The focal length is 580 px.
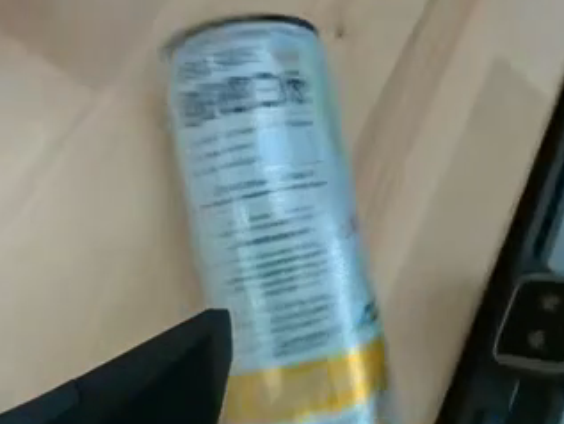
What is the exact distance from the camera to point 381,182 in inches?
10.05

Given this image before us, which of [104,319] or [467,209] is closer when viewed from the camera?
[104,319]

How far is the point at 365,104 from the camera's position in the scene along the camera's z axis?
0.26 metres

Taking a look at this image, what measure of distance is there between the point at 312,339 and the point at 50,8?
5.77 inches

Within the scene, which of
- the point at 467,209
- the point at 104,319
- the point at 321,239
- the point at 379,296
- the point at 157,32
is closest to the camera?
the point at 321,239

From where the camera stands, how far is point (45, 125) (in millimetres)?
209

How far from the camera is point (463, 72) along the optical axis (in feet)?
0.93

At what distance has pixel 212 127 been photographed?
0.18 meters

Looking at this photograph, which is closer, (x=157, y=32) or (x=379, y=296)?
(x=157, y=32)

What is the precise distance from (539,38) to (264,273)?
0.23 metres

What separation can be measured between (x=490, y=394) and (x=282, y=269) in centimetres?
13.3

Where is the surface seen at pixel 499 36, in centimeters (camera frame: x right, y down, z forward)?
(11.5, -9.3, 29.4)

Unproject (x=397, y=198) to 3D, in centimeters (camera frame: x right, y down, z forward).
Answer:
(5.3, -0.6, 25.8)

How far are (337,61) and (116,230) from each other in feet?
0.39

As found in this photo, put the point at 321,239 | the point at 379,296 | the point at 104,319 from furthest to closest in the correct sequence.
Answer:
the point at 379,296 → the point at 104,319 → the point at 321,239

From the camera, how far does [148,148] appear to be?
22.0cm

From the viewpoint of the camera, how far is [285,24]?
0.19m

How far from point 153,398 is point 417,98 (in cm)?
22.1

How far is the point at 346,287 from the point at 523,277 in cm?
11.8

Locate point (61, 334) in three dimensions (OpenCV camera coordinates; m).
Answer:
(-0.073, 0.041, 0.202)

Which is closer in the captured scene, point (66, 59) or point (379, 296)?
point (66, 59)

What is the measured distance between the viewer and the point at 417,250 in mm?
259

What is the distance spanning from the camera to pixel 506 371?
241 millimetres
